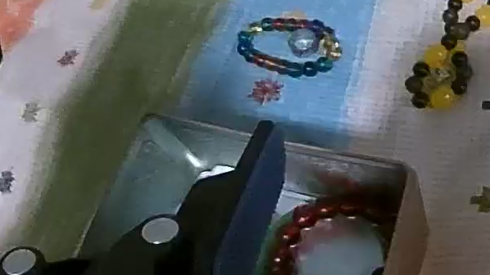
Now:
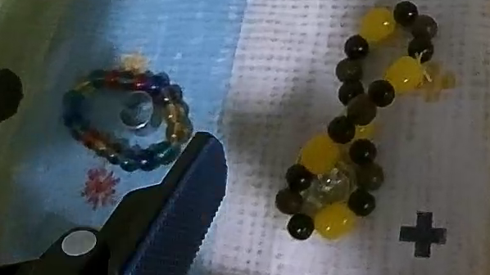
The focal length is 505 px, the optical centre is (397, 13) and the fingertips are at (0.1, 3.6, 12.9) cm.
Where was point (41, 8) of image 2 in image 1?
out of view
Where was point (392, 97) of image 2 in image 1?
[478, 27]
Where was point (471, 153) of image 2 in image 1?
out of view
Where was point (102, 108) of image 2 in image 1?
[271, 41]
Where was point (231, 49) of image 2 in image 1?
[371, 5]
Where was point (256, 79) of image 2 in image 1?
[388, 22]
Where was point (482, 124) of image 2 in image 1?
out of view
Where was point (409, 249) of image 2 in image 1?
[487, 113]
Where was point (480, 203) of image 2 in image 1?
out of view
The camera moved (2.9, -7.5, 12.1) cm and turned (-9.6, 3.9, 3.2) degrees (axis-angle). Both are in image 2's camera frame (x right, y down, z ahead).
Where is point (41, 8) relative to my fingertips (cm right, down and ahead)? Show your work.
In image 1: out of view, so can't triangulate
Estimated depth ≈ 23.6 cm
Right of the camera ≈ -20.4 cm
Down from the camera ≈ -0.3 cm
Offset = (right, down, depth) − fingertips = (-20.4, -0.3, 23.6) − (0.1, 3.6, 12.9) = (-20.5, -3.9, 10.7) cm
Between the fingers? no
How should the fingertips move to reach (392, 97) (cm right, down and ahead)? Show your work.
In image 1: (478, 27)
Lens distortion: small
Corrected for the turn = (478, 27) rotated by (9.6, -3.9, -3.2) degrees = (442, -61)
Parallax in y = -61 − 97 = -158 px
Pixels from centre = -61 − 13 = -74 px
Depth = (focal length × move down − pixels from centre × move ahead) ÷ parallax = (505 × (-7.5) − (-74) × 12.1) ÷ (-158) = (-3787.5 − (-895.4)) ÷ (-158) = -2892.1 ÷ (-158) = 18.3 cm
Right of the camera = (x − centre x) × depth ÷ focal length = (392 − 397) × 18.3 ÷ 505 = -0.2 cm
Down from the camera = (y − centre y) × depth ÷ focal length = (97 − 13) × 18.3 ÷ 505 = 3.0 cm
Offset = (right, down, depth) − fingertips = (-0.2, 3.0, 18.3) − (0.1, 3.6, 12.9) = (-0.3, -0.6, 5.4) cm
Between the fingers? no
